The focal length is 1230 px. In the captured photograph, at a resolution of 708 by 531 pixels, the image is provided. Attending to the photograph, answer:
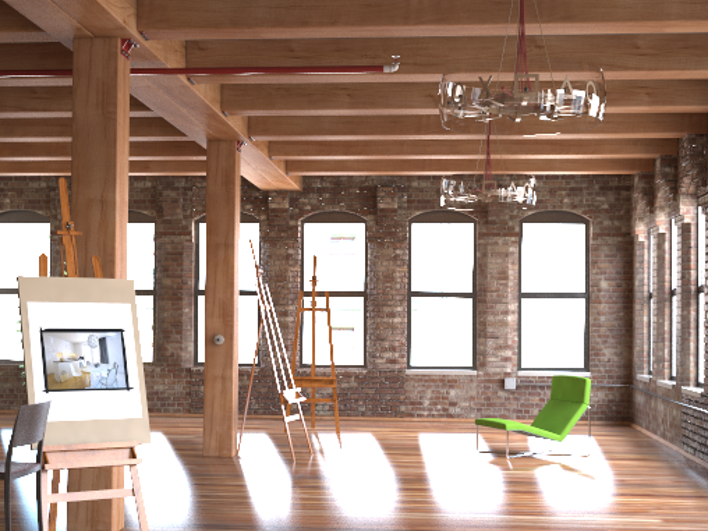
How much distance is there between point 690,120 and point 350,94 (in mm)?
3417

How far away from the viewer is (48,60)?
9.17 meters

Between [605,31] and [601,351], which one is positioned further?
[601,351]

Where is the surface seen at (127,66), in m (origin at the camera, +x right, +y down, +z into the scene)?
(-1.44, -1.27, 7.85)

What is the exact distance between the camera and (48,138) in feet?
40.2

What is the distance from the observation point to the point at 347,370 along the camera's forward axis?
54.8 feet

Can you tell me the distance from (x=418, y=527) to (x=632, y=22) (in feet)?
11.2

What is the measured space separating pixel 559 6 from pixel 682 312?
6394mm

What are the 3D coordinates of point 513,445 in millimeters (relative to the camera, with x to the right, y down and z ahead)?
(1733, 1958, 13467)

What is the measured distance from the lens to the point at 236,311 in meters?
12.1

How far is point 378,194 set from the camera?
16.5m

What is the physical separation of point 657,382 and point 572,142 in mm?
3122

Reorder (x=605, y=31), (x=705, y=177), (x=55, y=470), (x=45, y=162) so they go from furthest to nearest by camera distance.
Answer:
(x=45, y=162) → (x=705, y=177) → (x=605, y=31) → (x=55, y=470)

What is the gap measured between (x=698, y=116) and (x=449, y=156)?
9.20ft

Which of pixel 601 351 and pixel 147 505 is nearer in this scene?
pixel 147 505

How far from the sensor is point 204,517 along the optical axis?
8.25m

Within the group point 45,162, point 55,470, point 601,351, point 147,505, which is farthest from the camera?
point 601,351

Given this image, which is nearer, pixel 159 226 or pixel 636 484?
pixel 636 484

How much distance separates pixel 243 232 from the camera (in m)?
17.0

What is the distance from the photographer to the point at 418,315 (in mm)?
16807

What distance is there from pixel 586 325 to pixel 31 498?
30.9 ft

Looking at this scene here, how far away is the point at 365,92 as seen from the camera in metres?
10.5

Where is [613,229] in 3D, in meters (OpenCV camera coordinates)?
(3.43, -0.48, 16.48)
